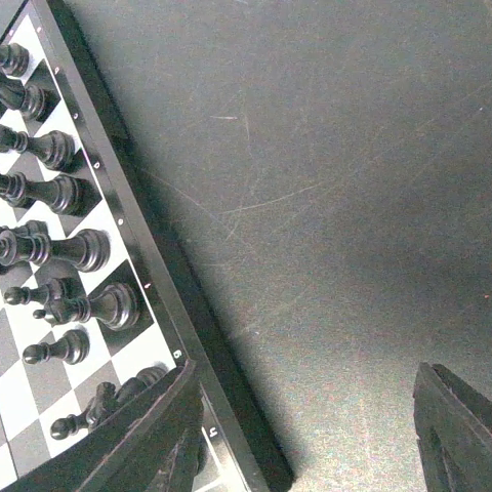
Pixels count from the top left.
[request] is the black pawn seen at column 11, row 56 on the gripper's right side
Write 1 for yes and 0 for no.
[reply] 0
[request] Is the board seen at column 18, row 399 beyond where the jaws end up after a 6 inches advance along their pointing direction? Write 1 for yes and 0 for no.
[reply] 0
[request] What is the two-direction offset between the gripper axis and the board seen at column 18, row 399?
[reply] left 5.8 inches, down 3.5 inches
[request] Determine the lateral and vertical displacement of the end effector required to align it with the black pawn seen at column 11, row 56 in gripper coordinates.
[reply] left 6.1 inches, up 2.8 inches
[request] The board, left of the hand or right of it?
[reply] left
